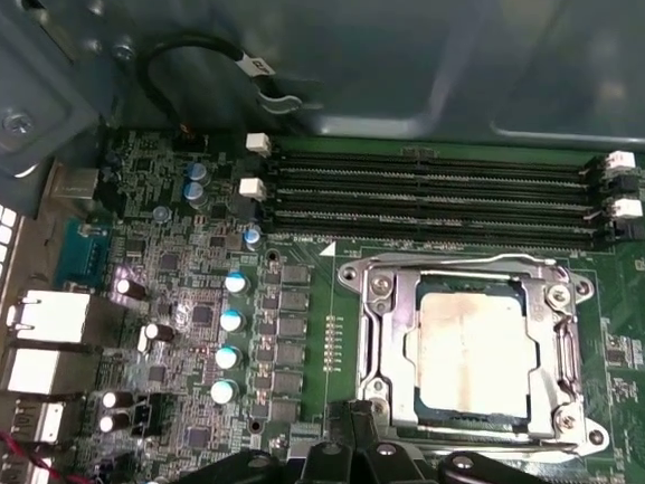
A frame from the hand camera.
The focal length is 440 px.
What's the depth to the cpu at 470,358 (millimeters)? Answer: 165 mm
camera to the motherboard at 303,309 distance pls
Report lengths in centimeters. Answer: 17.4 cm
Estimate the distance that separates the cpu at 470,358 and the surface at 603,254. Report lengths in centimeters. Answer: 7.5 cm
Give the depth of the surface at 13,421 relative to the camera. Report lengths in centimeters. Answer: 15.4 cm
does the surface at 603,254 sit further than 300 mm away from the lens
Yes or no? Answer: no
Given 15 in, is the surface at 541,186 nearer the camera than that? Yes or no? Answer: yes
